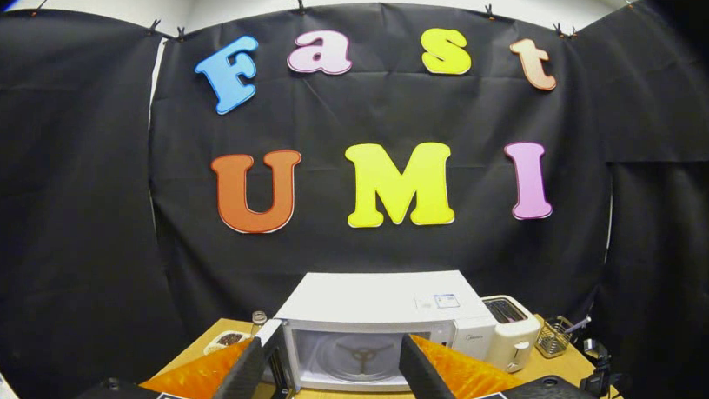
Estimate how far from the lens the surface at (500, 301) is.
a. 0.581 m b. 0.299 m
a.
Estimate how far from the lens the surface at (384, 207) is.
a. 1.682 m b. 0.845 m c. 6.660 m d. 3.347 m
b.
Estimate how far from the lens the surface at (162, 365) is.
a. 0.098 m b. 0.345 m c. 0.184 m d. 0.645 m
d.
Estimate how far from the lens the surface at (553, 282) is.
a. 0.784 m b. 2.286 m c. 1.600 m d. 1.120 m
a.
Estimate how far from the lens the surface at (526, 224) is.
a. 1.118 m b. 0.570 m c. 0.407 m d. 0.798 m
d.
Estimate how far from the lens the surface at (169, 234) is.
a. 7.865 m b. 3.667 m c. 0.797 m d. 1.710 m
c.
